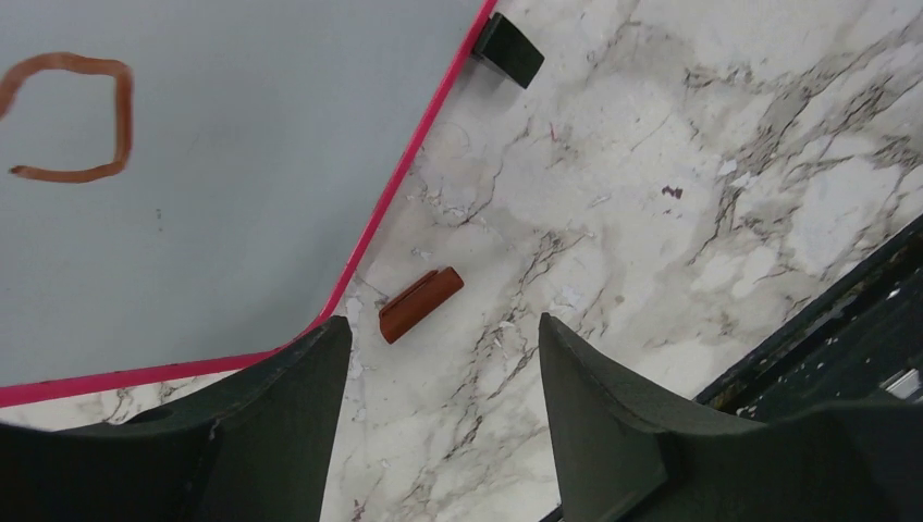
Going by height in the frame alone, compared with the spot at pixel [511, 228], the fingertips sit lower.
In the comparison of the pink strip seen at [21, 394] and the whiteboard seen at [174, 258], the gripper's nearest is the whiteboard.
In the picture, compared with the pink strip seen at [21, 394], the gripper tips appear higher.
